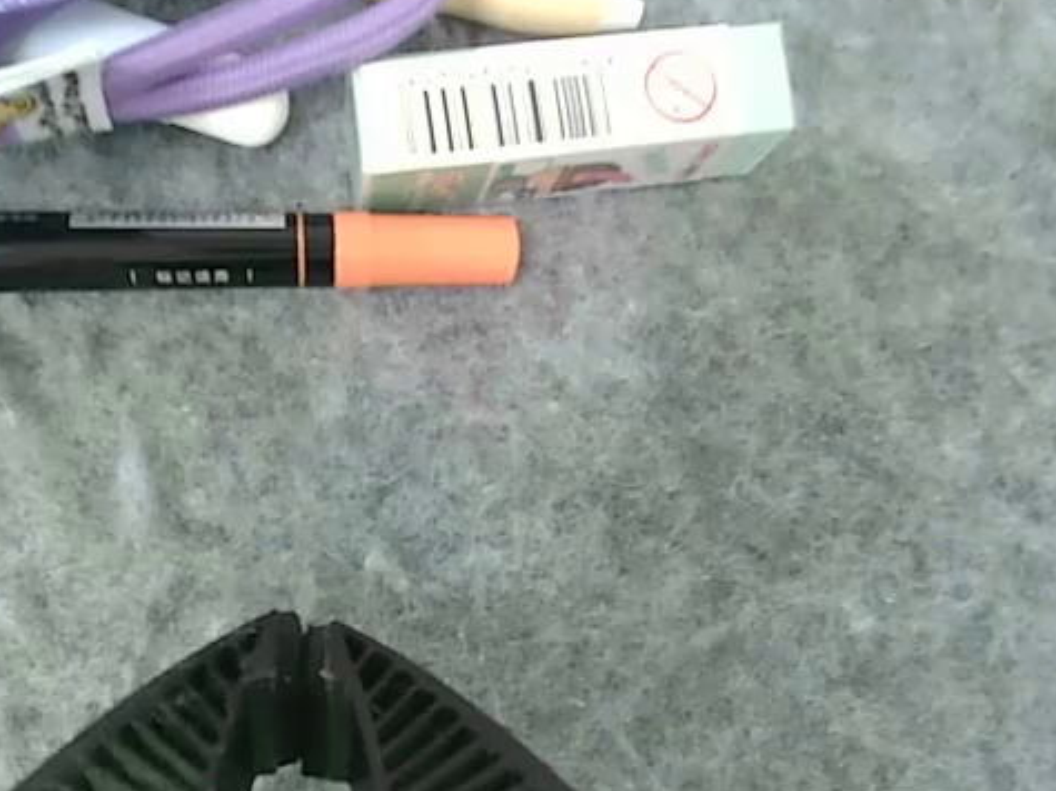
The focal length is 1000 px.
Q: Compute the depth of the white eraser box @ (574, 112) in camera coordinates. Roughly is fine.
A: 0.14 metres
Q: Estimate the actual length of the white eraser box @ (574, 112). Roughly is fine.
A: 0.06 metres
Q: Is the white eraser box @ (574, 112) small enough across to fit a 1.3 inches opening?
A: Yes
